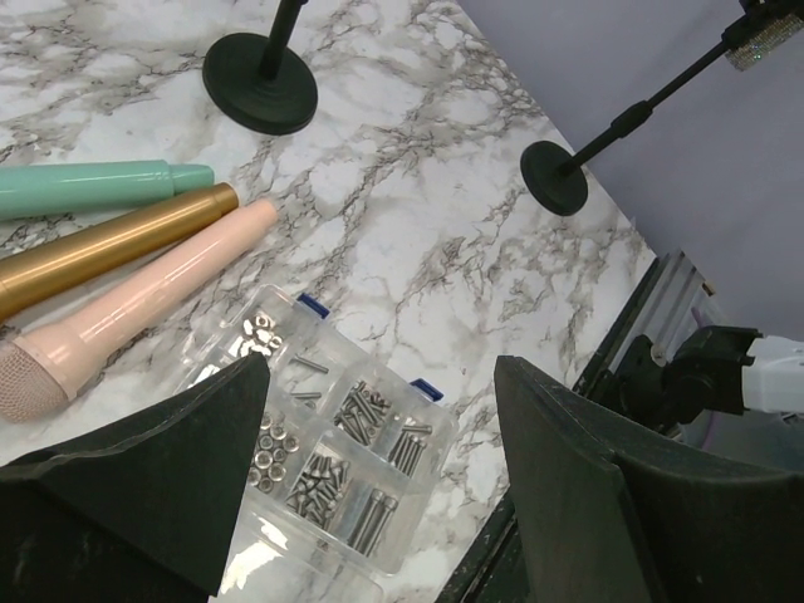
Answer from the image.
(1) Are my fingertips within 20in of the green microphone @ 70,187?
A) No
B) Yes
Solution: B)
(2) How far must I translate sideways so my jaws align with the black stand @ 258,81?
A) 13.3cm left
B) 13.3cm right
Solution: A)
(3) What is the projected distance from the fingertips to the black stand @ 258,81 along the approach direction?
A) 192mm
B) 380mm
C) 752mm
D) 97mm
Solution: B)
